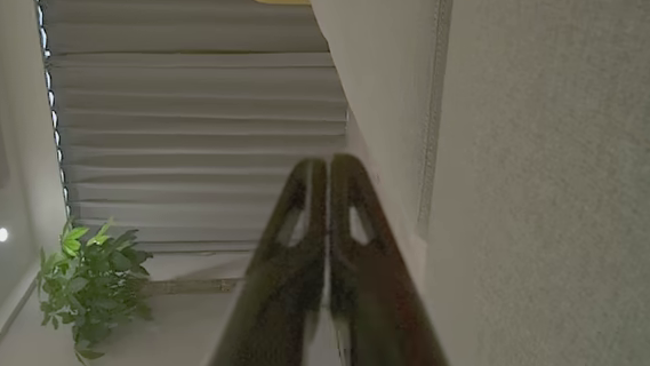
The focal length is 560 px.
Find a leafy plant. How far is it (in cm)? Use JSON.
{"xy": [90, 276], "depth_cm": 324.6}
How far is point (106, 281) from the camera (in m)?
3.311
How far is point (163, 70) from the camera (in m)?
3.711
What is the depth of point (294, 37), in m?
3.693
